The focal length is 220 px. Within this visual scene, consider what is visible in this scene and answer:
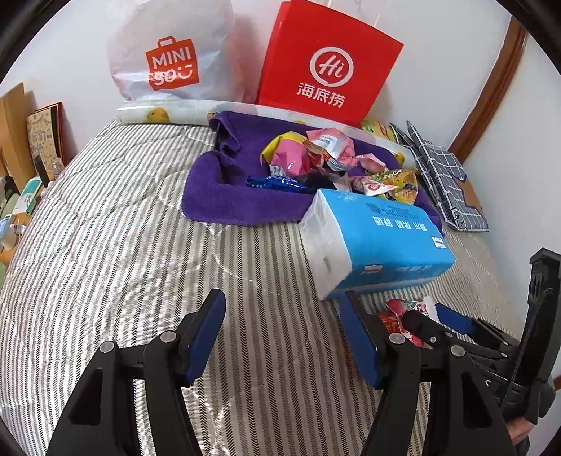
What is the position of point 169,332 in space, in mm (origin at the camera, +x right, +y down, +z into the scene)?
(-43, 40, 71)

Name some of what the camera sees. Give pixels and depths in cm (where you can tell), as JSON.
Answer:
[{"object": "purple towel", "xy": [225, 193], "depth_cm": 19.3}, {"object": "folded grey checked cloth", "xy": [445, 179], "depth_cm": 38.0}, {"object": "red paper bag", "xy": [326, 64], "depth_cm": 32.5}, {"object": "tissue pack", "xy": [383, 237], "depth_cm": 16.9}, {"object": "white plastic bag", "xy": [167, 53]}]

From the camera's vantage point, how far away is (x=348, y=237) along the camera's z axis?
15.9 cm

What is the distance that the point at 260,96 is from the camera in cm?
37.7

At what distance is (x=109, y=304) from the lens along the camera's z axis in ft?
0.414

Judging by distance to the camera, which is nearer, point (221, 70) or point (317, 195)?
point (317, 195)

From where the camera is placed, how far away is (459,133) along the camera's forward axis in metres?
0.542

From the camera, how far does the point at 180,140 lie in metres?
0.300

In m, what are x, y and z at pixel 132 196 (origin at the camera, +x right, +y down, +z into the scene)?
(-0.164, -0.037, 0.205)

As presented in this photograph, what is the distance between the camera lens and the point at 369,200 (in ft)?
0.654

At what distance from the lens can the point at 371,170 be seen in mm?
344

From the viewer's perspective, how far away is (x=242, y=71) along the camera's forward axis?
0.349 m

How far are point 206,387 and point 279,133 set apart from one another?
36.4 centimetres

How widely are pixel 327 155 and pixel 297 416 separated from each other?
0.232 meters

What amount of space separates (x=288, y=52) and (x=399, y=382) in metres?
0.445

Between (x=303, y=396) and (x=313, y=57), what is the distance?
18.67 inches

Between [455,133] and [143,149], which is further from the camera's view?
[455,133]

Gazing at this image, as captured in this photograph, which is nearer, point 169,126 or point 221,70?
point 221,70
